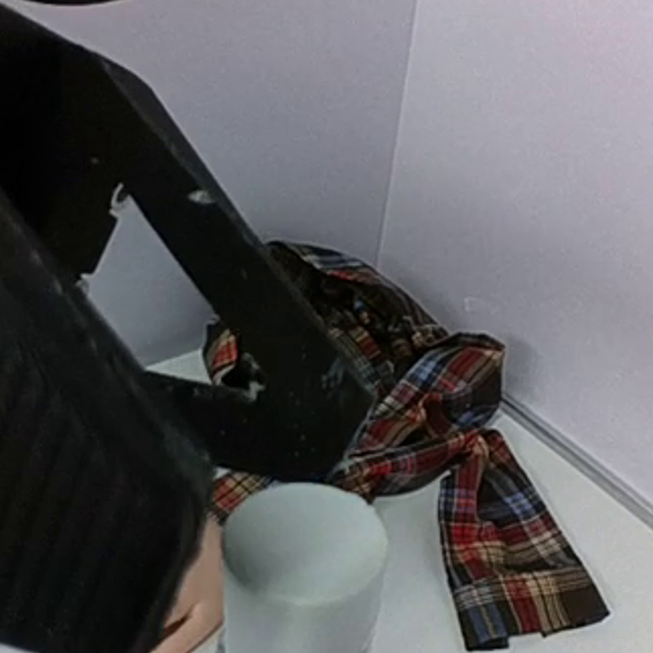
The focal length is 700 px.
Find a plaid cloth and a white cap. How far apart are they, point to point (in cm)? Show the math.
Plaid cloth: at (520, 581), depth ≈ 52.8 cm
White cap: at (303, 544), depth ≈ 6.4 cm
Offset in the image plane ≈ 23.2 cm
Depth offset = 52.8 - 6.4 = 46.4 cm
Straight-line distance = √(offset in the image plane² + depth offset²) = √(23.2² + 46.4²) = 51.9 cm
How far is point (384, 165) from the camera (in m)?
0.826
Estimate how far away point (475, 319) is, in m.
0.798
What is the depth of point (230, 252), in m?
0.103
